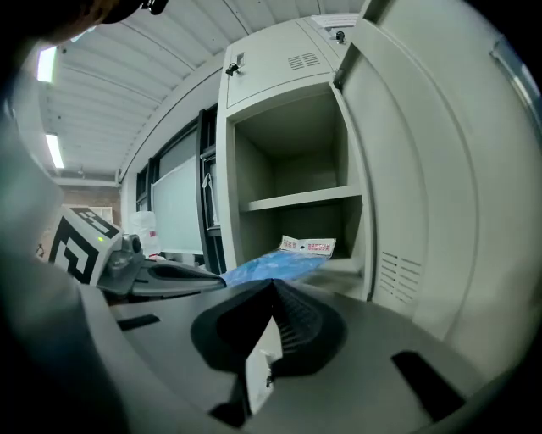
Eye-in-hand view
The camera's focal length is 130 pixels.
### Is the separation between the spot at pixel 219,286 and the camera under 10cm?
No.

